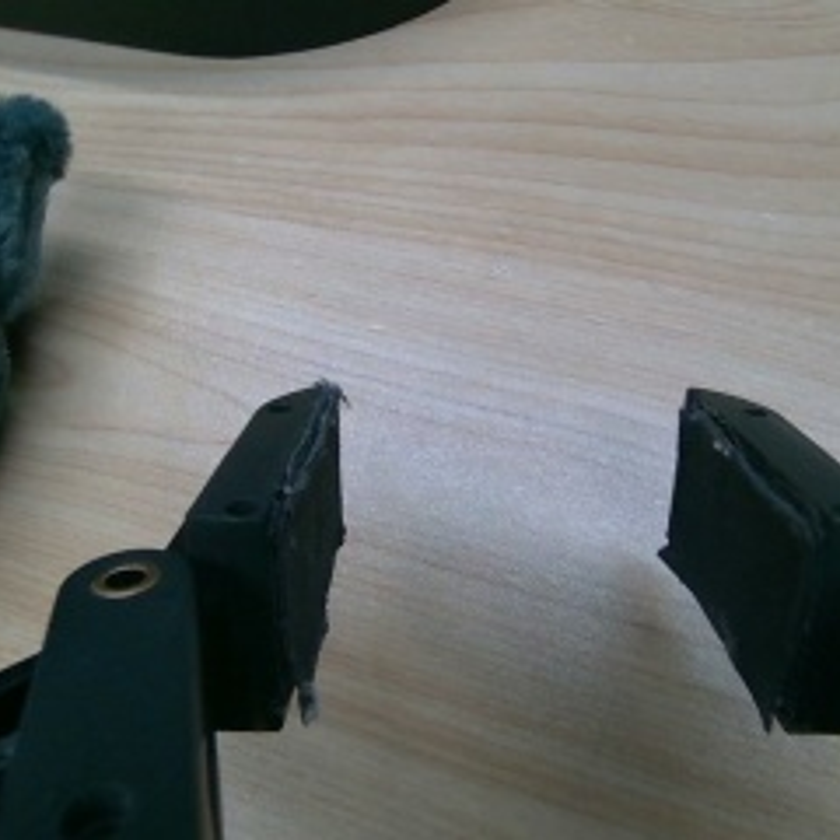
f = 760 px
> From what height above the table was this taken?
11.7 cm.
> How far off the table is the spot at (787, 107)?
0.0 cm.
